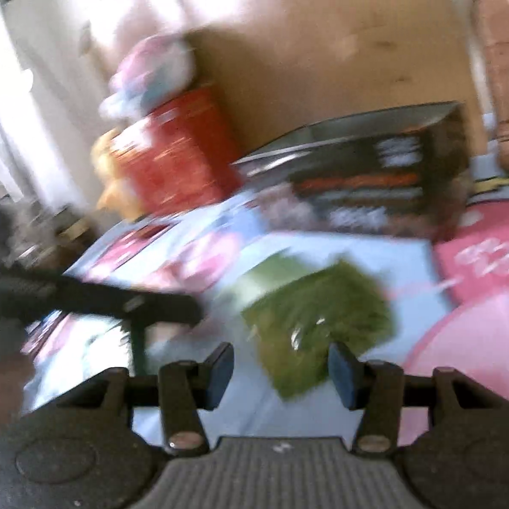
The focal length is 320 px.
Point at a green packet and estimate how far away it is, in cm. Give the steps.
Pixel: (296, 309)
Opposite edges: (256, 342), (370, 277)
Size in pixels = sqrt((370 - 256)^2 + (342 - 277)^2) = 131 px
Real size ≈ 8.4 cm
Distance from the camera = focal length * real size / size in pixels = 320 * 8.4 / 131 = 20.5 cm
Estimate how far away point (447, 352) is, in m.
0.14
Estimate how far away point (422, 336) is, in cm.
15.8
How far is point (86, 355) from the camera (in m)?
0.29
